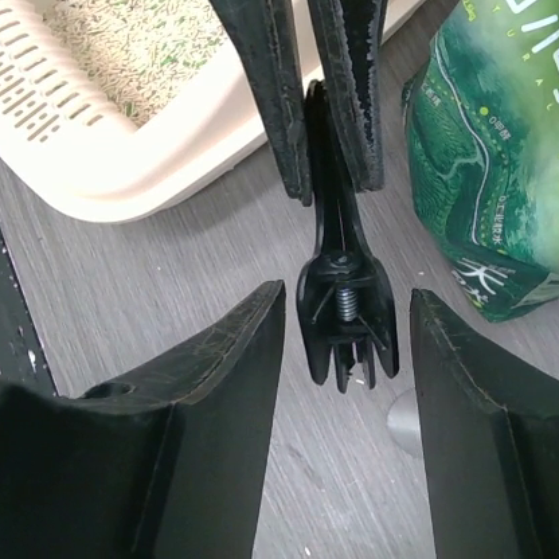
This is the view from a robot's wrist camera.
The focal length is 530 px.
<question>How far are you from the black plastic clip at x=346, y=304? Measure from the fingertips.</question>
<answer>The straight-line distance between the gripper tips and the black plastic clip at x=346, y=304 is 1.2 cm.</answer>
